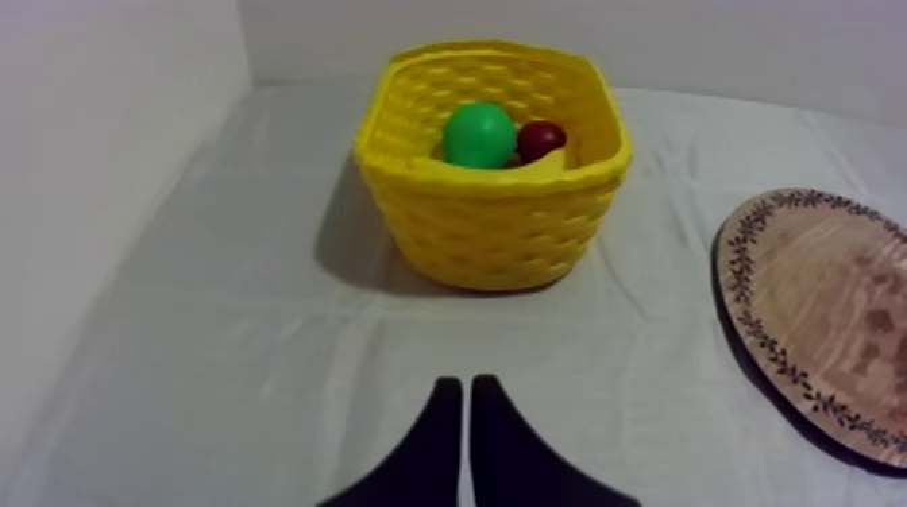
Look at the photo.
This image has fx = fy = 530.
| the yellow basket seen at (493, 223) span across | 17 centimeters. |
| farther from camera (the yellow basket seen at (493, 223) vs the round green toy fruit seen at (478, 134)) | The round green toy fruit. |
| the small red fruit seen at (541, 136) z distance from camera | 46 centimeters. |
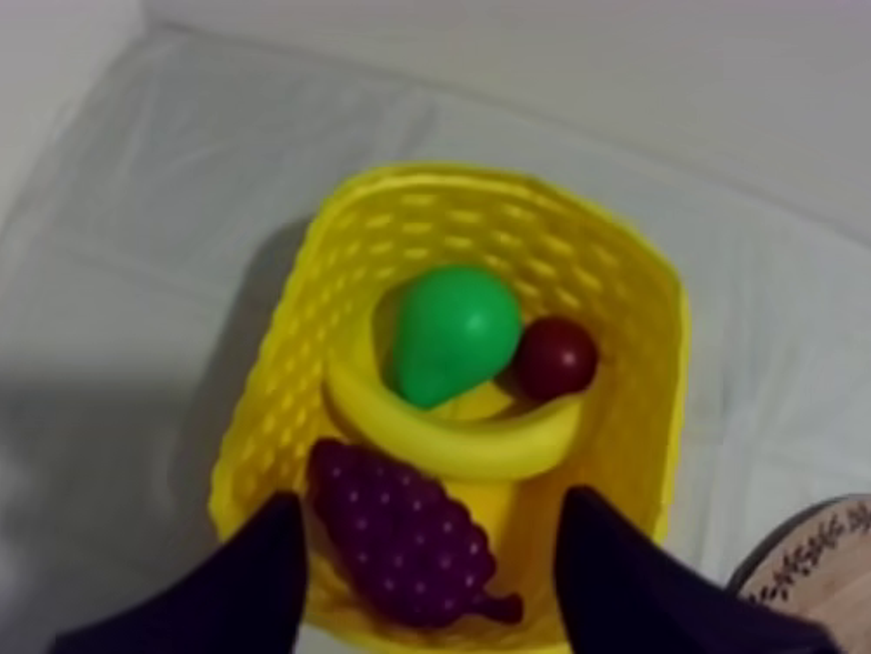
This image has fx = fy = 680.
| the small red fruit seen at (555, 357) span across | 5 centimeters. |
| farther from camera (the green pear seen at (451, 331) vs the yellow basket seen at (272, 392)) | The green pear. |
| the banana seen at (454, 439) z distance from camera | 36 centimeters. |
